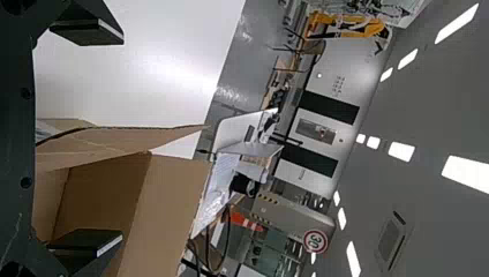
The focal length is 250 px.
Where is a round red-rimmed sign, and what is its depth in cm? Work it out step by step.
Location: (315, 237)
Endpoints: (303, 241), (328, 241)
Size in the image = 328 - 303 = 25 px
Real size ≈ 44.4 cm
Depth = focal length · real size / size in the image = 250 · 44.4 / 25 = 444.0 cm
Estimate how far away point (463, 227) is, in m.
2.437
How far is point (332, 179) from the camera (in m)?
10.367
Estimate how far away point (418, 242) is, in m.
3.069
